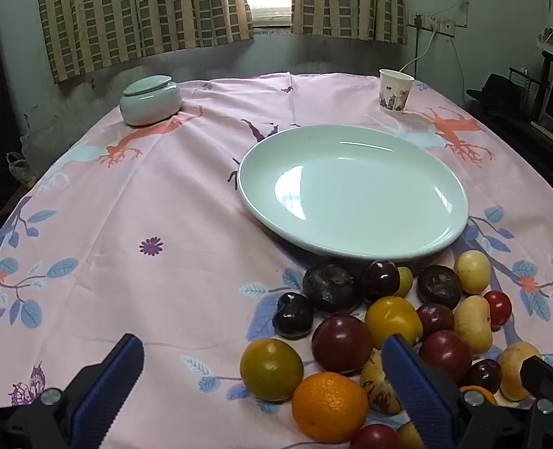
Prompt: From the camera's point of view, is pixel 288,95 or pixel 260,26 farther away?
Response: Pixel 260,26, by depth.

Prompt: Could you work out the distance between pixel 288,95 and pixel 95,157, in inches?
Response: Just about 16.3 in.

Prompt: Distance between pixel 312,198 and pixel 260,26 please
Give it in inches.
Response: ~41.7 in

